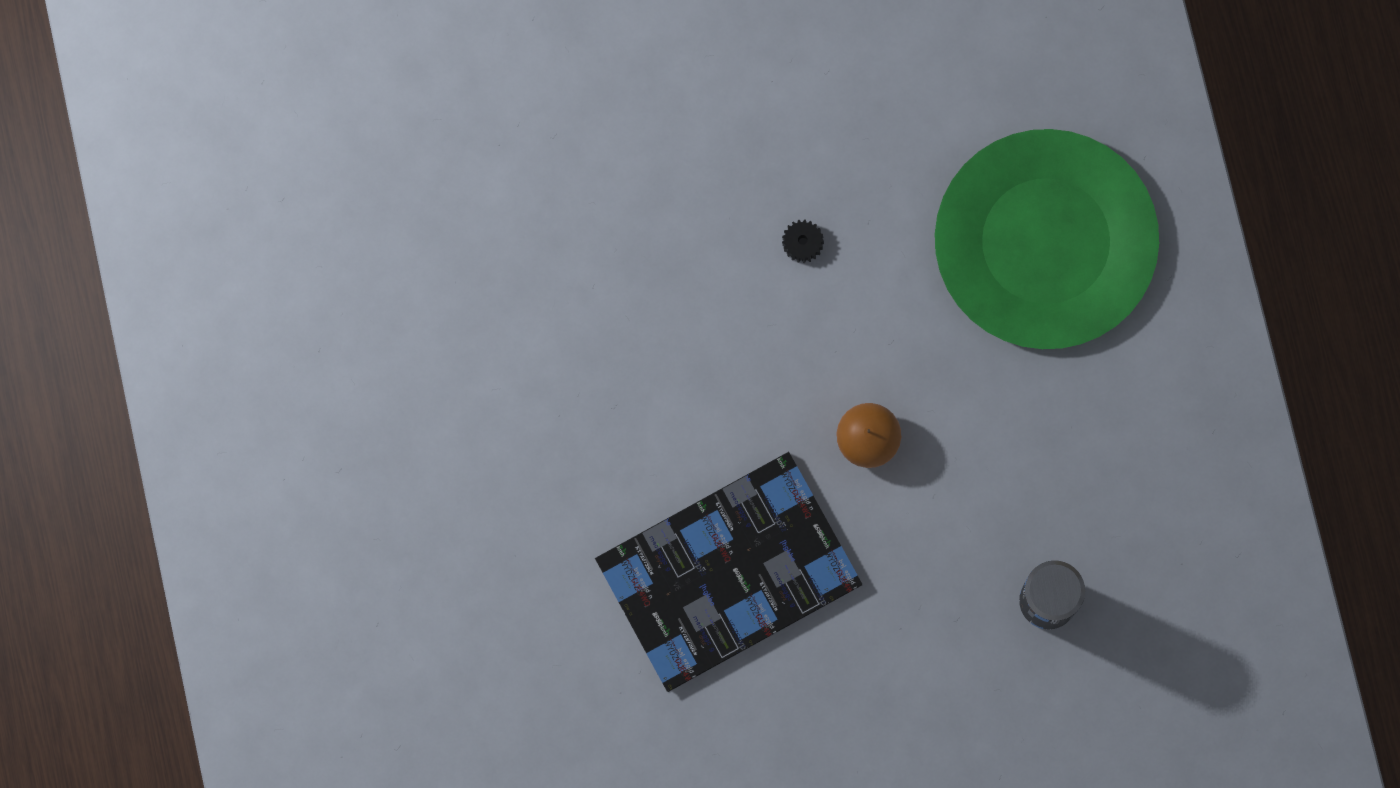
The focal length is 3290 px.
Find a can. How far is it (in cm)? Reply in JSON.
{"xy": [1052, 594], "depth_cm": 289.5}
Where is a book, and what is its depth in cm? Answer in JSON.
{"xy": [728, 571], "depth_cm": 303.5}
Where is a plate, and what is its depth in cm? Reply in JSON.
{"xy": [1046, 239], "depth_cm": 306.9}
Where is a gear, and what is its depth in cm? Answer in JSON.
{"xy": [805, 233], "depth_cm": 307.1}
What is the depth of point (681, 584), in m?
3.036
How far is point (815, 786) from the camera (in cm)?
301.8
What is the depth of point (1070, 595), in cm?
289.4
